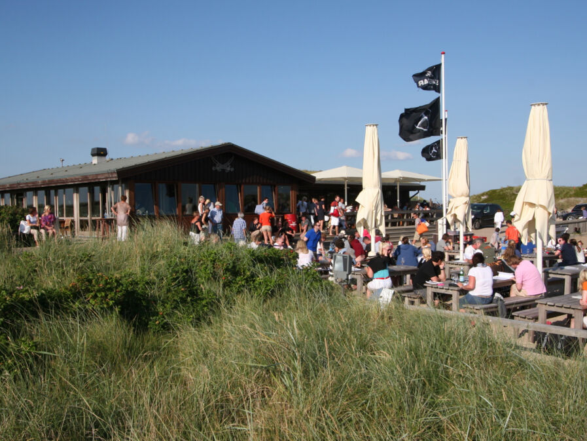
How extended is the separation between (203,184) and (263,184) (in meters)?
2.36

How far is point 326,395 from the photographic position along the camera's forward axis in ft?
13.4

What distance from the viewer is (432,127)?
13.2 metres

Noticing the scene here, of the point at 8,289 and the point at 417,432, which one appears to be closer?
the point at 417,432

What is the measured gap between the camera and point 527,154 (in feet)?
31.9

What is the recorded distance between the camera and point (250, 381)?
4470 mm

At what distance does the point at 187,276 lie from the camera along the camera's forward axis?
719 centimetres

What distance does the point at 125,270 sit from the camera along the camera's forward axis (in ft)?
23.1

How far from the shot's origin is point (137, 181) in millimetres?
15362

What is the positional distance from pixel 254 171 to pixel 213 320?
12334 mm

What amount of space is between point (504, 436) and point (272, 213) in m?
12.8

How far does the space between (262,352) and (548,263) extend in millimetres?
9346

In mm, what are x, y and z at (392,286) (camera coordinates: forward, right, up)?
(9249, 1734, -1142)

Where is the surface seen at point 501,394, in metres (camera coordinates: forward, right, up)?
(4.03, 1.58, -1.32)

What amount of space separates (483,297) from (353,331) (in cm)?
323

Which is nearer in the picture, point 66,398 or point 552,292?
point 66,398

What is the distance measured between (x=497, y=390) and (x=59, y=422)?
11.0 feet

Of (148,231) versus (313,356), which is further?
(148,231)

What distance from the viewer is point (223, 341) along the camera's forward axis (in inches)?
212

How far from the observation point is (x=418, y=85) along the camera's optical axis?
537 inches

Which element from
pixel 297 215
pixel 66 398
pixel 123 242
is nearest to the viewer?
pixel 66 398

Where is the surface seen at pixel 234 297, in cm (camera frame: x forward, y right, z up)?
(686, -76, -100)

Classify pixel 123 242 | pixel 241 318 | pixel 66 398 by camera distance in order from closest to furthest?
1. pixel 66 398
2. pixel 241 318
3. pixel 123 242
